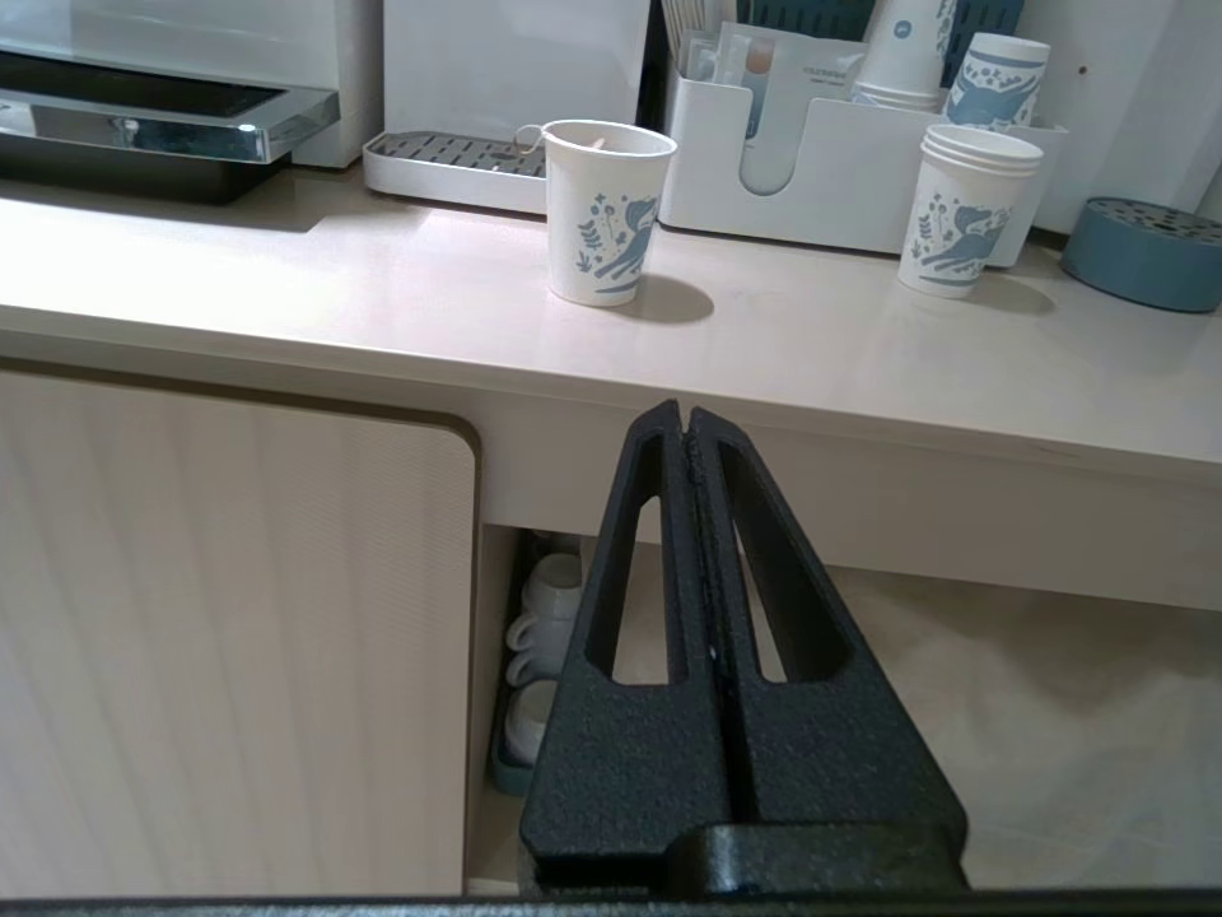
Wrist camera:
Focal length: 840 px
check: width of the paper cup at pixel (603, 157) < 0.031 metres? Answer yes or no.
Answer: No
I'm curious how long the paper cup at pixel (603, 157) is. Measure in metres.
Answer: Around 0.108 metres
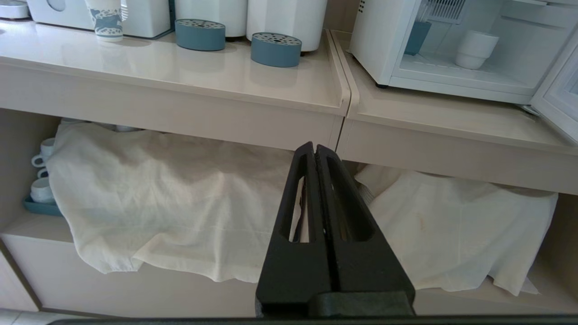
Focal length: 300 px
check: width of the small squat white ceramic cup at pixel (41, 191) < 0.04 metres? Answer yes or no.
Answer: No
